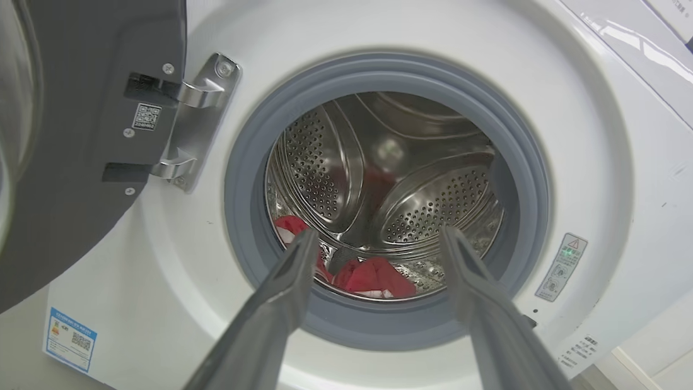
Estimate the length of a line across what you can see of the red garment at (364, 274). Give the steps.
Actual size: about 13.4 cm
Edges: (339, 271), (407, 279)
Size in pixels = sqrt((407 - 339)^2 + (279 - 271)^2) = 68 px
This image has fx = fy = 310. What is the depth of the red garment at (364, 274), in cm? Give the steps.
Depth = focal length * actual size / size in pixels = 310 * 13.4 / 68 = 61.1 cm
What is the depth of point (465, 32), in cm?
25.2
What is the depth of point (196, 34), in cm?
25.0
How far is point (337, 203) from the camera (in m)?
0.751
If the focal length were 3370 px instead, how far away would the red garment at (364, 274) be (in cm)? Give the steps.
Depth = focal length * actual size / size in pixels = 3370 * 13.4 / 68 = 664.1 cm
